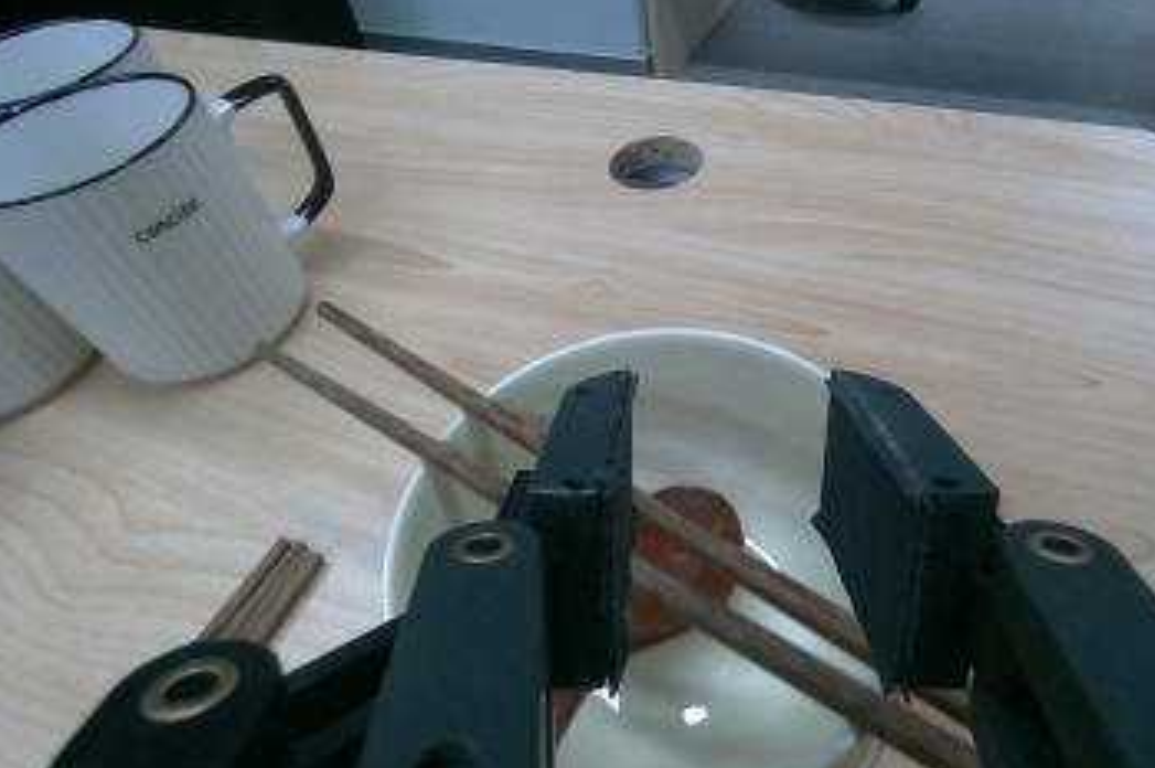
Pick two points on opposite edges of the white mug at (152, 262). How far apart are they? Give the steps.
Physical size ≈ 12.1 cm
Edge pixels: (152, 74), (152, 379)
Apparent size = 379 - 74 = 305 px
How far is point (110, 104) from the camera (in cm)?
28.6
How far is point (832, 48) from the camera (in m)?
1.662
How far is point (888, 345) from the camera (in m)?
0.279
